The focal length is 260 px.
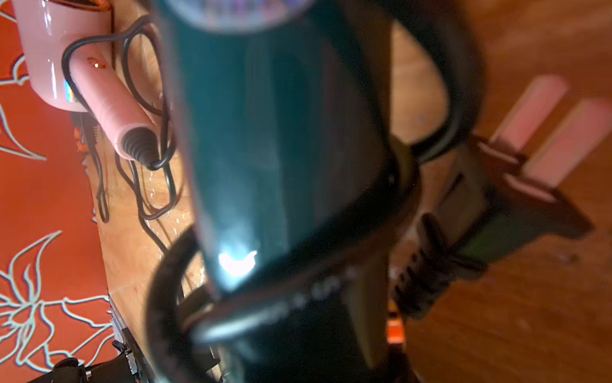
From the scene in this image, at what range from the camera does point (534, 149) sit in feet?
0.192

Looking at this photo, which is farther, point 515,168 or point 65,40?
point 65,40

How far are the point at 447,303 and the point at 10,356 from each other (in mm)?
945

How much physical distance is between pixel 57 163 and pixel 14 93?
0.153 m

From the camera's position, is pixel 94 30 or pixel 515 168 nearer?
pixel 515 168

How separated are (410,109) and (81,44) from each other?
1.024 feet

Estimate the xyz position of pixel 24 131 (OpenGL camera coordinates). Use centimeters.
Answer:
(-62.5, 12.4, -63.5)

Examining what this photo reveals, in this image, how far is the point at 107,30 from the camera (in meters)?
0.308

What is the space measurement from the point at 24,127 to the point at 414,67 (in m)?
0.867

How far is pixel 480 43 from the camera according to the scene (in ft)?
0.209

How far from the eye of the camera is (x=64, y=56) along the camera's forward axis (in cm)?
26.0

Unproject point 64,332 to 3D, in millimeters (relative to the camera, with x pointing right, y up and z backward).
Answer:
(-591, -325, -691)

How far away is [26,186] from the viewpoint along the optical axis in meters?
0.639

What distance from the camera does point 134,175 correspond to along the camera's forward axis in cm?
32.5

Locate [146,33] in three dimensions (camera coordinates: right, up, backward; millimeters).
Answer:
(-133, 124, -233)

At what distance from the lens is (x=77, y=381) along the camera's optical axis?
44.4cm

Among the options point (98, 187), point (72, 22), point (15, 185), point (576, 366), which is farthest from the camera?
point (15, 185)

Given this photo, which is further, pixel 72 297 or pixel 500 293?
pixel 72 297

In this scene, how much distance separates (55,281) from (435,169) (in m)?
0.900

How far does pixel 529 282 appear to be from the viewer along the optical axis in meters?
0.062

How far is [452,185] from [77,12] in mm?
371

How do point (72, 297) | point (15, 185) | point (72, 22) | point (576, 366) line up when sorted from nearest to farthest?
point (576, 366)
point (72, 22)
point (15, 185)
point (72, 297)

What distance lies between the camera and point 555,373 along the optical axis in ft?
0.199
